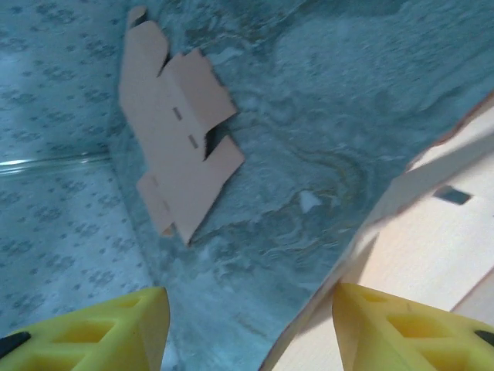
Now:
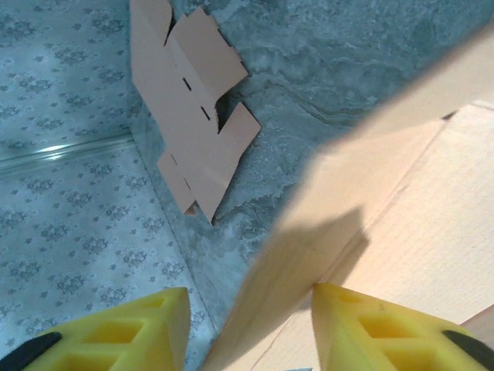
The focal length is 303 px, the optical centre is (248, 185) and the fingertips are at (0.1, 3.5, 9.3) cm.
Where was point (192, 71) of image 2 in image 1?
[184, 103]
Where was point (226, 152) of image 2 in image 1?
[210, 178]
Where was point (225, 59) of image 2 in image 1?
[217, 97]
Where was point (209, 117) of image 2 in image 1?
[197, 145]
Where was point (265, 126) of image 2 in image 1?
[249, 158]
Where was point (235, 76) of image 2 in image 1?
[225, 112]
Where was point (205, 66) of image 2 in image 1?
[198, 100]
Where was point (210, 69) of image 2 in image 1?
[202, 104]
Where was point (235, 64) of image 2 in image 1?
[225, 102]
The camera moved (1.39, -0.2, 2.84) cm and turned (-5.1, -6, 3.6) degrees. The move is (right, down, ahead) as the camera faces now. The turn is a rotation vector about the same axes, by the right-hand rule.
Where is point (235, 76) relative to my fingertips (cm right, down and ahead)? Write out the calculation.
Same point in image 1: (225, 112)
Lens distortion: small
With the camera's turn undone = (225, 112) rotated by (5.1, 6, -3.6) degrees = (251, 84)
Parallax in x = 251 - 235 = 16 px
Pixels from centre = 251 - 248 = 3 px
Depth = (focal length * move right - pixels from centre * move ahead) / parallax = (303 * 1.39 - 3 * 2.84) / 16 = (421.17 - 8.52) / 16 = 412.65 / 16 = 25.8 cm
Right of the camera = (x - centre x) * depth / focal length = (235 - 248) * 25.8 / 303 = -1.1 cm
Down from the camera = (y - centre y) * depth / focal length = (76 - 185) * 25.8 / 303 = -9.3 cm
Offset = (right, down, depth) - fingertips = (-1.1, -9.3, 25.8) - (0.1, 3.5, 9.3) = (-1.2, -12.8, 16.5) cm
Between the fingers? no
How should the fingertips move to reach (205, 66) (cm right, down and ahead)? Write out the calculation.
Same point in image 1: (198, 100)
Lens distortion: small
With the camera's turn undone = (198, 100) rotated by (5.1, 6, -3.6) degrees = (223, 74)
Parallax in x = 223 - 205 = 18 px
Pixels from centre = 223 - 248 = -25 px
Depth = (focal length * move right - pixels from centre * move ahead) / parallax = (303 * 1.39 - (-25) * 2.84) / 18 = (421.17 - (-71)) / 18 = 492.17 / 18 = 27.3 cm
Right of the camera: about -3.8 cm
Down from the camera: about -10.9 cm
Offset = (right, down, depth) - fingertips = (-3.8, -10.9, 27.3) - (0.1, 3.5, 9.3) = (-3.9, -14.4, 18.0) cm
Between the fingers? no
